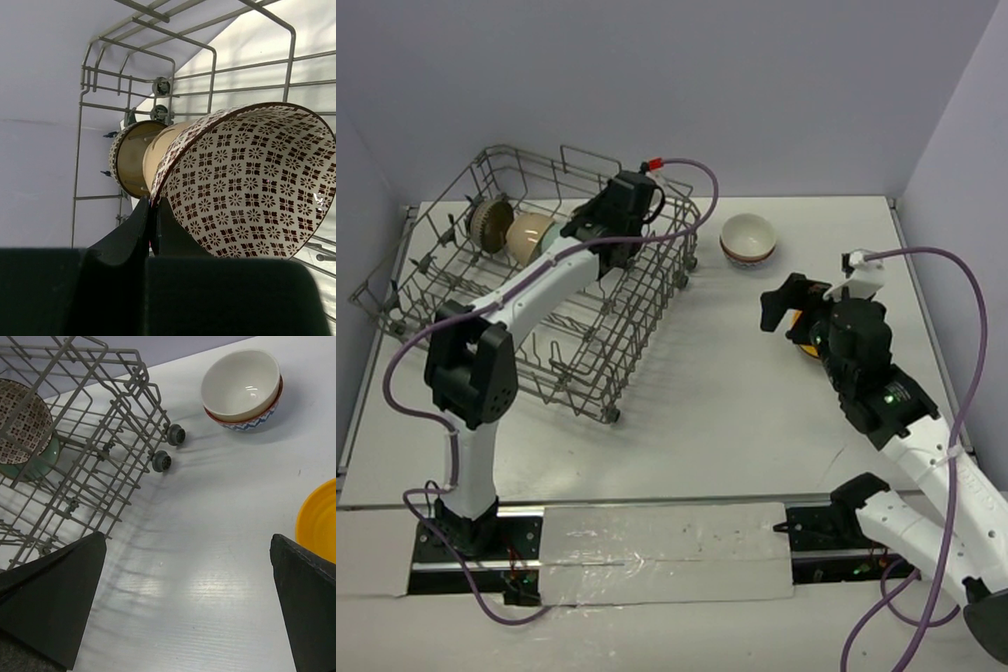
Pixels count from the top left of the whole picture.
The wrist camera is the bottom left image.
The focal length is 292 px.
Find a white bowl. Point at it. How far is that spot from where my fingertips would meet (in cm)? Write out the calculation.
Where the fingertips would meet: pixel (185, 540), depth: about 14.9 cm
White bowl: pixel (241, 384), depth: about 45.3 cm
Forward = object depth - fingertip depth = 45.3 - 14.9 = 30.4 cm
Right of the fingertips: about 7.7 cm
Down from the fingertips: about -20.7 cm
Distance = sqrt(forward^2 + right^2 + down^2) = sqrt(30.4^2 + 7.7^2 + (-20.7)^2) = 37.6 cm
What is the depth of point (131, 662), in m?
0.383
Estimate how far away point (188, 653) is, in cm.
36.1
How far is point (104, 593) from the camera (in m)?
0.438
